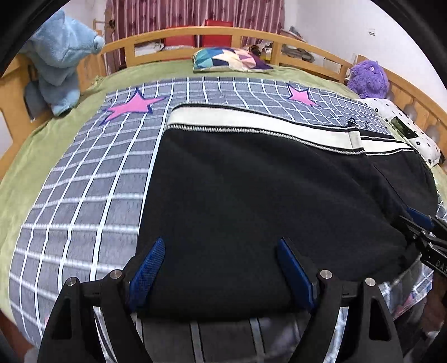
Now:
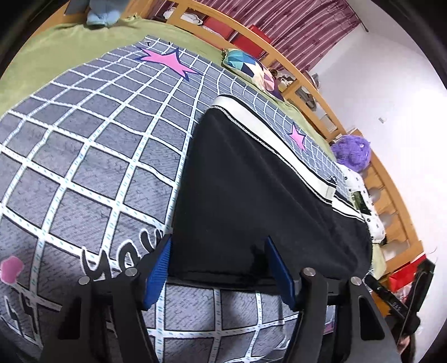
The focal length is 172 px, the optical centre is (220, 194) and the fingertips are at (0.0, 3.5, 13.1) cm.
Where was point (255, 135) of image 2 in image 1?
[223, 127]
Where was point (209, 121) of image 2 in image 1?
[162, 148]
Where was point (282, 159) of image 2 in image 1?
[270, 132]
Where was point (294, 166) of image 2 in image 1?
[290, 134]
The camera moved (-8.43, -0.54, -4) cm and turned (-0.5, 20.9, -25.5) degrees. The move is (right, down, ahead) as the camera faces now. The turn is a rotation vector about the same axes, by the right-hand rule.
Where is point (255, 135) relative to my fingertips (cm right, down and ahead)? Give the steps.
Same point in image 1: (223, 127)
Lens distortion: small
Corrected for the turn = (223, 127) rotated by (0.5, -20.9, 25.5) degrees = (191, 117)
Parallax in x = 191 - 255 = -64 px
Pixels from centre = 191 - 220 = -29 px
Depth = (focal length · move right - pixels from centre · move ahead) / parallax = (172 · (-8.43) - (-29) · (-4)) / (-64) = (-1449.96 - 116) / (-64) = -1565.96 / (-64) = 24.5 cm
Right of the camera ≈ 5.2 cm
Down from the camera ≈ -8.8 cm
From the fingertips = (right, down, depth) - fingertips = (5.2, -8.8, 24.5) - (0.0, 3.5, 13.1) = (5.2, -12.3, 11.4) cm
Would the fingertips close on that exact spot? no
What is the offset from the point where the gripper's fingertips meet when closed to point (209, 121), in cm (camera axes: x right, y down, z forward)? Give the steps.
Same point in image 1: (162, 148)
Lens distortion: small
Corrected for the turn = (162, 148) rotated by (0.5, -20.9, 25.5) degrees = (115, 97)
Parallax in x = 115 - 209 = -94 px
Pixels from centre = 115 - 220 = -105 px
Depth = (focal length · move right - pixels from centre · move ahead) / parallax = (172 · (-8.43) - (-105) · (-4)) / (-94) = (-1449.96 - 420) / (-94) = -1869.96 / (-94) = 19.9 cm
Right of the camera ≈ -1.4 cm
Down from the camera ≈ -8.9 cm
From the fingertips = (right, down, depth) - fingertips = (-1.4, -8.9, 19.9) - (0.0, 3.5, 13.1) = (-1.4, -12.4, 6.8) cm
Would the fingertips close on that exact spot? no
